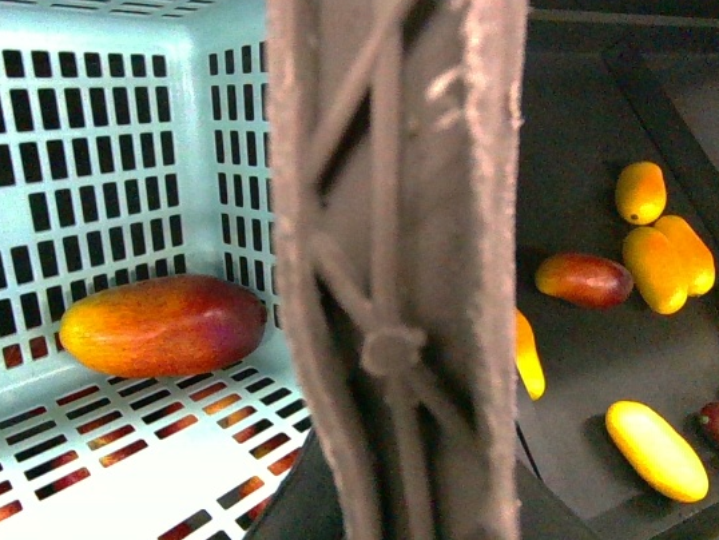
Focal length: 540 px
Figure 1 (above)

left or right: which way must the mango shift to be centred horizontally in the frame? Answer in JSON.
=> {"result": "right"}
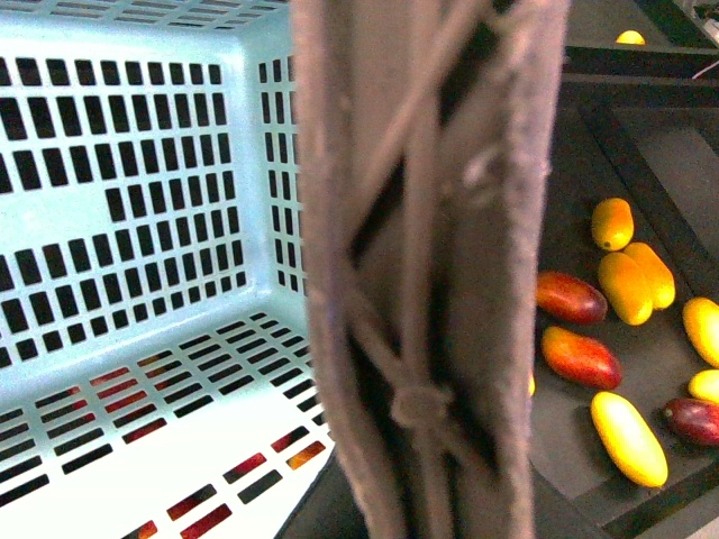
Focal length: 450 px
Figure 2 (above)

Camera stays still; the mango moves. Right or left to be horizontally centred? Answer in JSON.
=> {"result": "left"}
